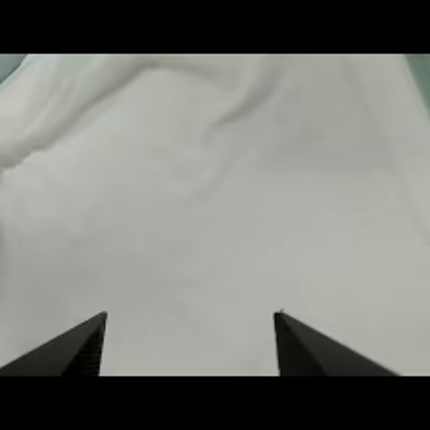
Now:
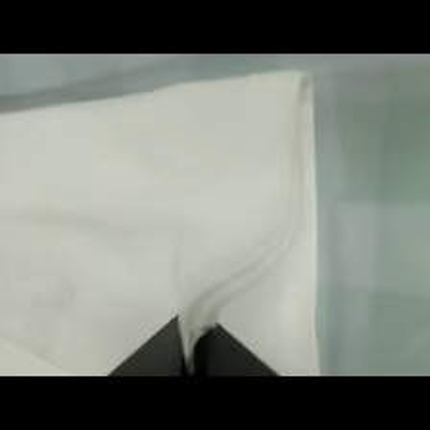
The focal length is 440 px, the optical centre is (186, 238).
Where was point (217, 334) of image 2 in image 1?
on the gripper
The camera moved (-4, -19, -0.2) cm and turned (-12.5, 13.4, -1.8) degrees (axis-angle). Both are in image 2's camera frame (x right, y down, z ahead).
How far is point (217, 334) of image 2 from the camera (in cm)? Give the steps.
Same point in image 1: it moves with the camera, so can't triangulate
Estimated depth ~ 16.6 cm
